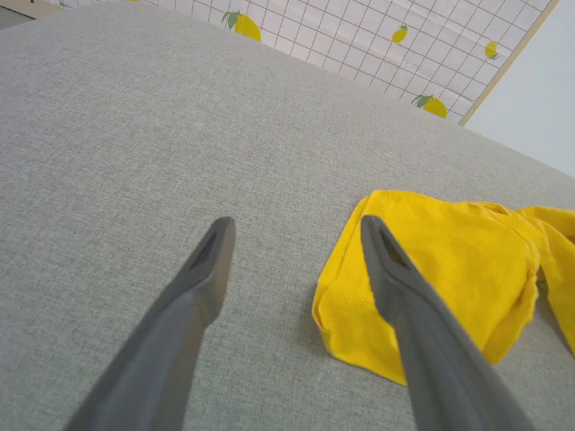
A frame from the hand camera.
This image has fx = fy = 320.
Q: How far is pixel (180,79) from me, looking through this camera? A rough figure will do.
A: 27 cm
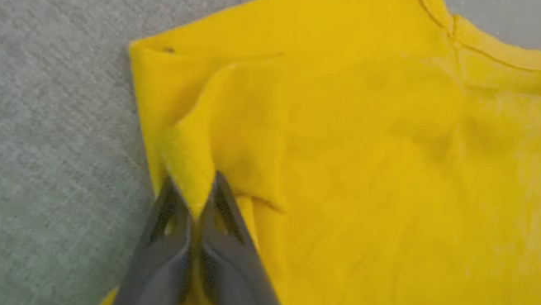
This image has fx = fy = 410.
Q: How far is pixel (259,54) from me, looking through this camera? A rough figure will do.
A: 12 cm
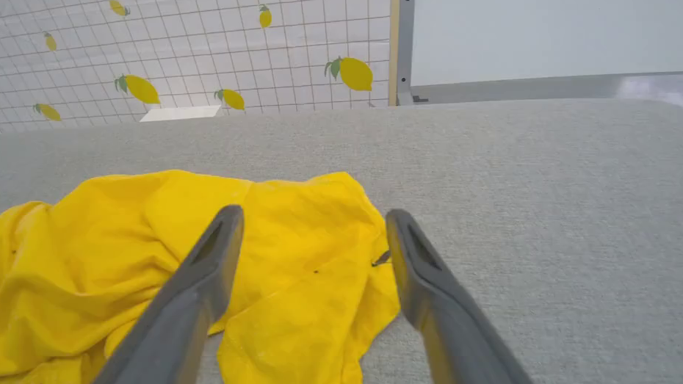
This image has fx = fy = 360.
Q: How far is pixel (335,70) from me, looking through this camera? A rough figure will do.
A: 89 cm
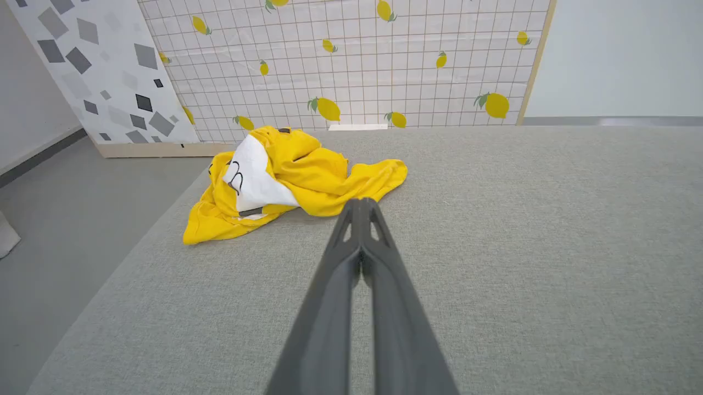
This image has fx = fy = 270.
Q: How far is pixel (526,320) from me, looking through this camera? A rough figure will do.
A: 20 cm
